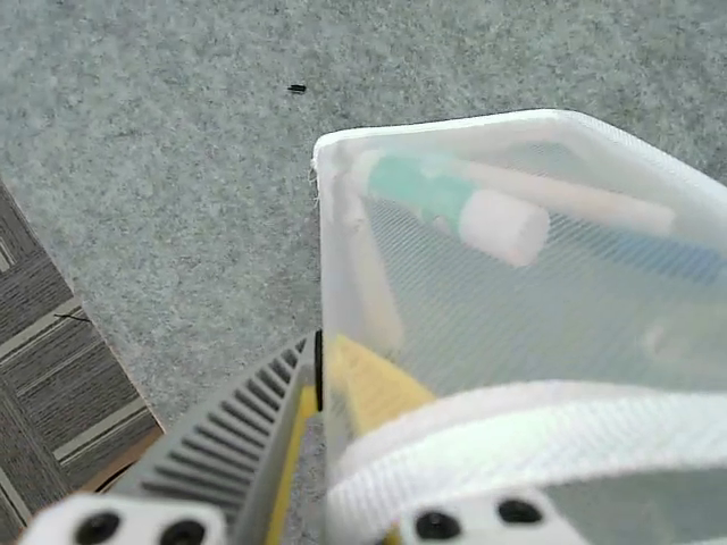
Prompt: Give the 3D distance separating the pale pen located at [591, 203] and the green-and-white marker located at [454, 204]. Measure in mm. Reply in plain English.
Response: Straight-line distance, the pale pen located at [591, 203] to the green-and-white marker located at [454, 204]: 52 mm.

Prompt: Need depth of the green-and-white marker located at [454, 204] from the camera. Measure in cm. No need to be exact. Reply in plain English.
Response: The green-and-white marker located at [454, 204] lies at roughly 19 cm from the camera.

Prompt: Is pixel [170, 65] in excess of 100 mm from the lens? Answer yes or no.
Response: yes

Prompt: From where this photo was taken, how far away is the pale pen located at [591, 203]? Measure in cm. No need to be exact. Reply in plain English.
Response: The depth of the pale pen located at [591, 203] is 20 cm.

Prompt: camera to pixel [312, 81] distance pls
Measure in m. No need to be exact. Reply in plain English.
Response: Looking through the camera, pixel [312, 81] is about 0.24 m away.

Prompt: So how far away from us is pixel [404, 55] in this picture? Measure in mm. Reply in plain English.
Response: The distance from the camera to pixel [404, 55] is 236 mm.

